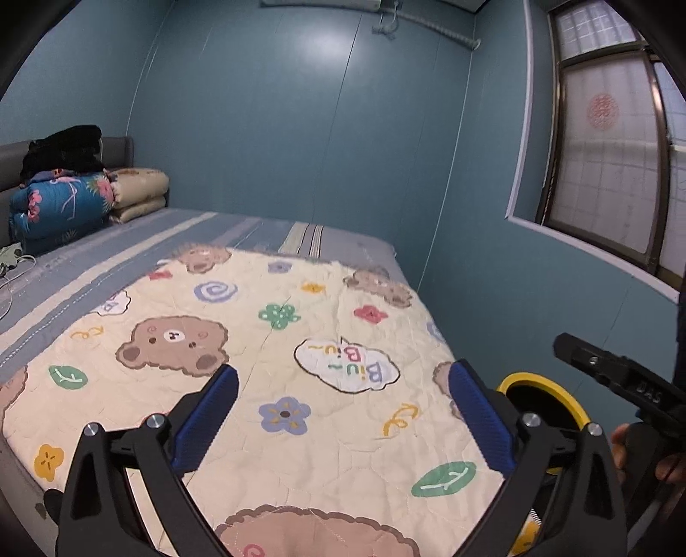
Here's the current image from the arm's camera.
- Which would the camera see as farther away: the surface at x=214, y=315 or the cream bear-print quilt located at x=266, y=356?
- the surface at x=214, y=315
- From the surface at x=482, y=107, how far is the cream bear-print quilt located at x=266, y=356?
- 1734 millimetres
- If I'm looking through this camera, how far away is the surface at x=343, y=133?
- 1538 millimetres
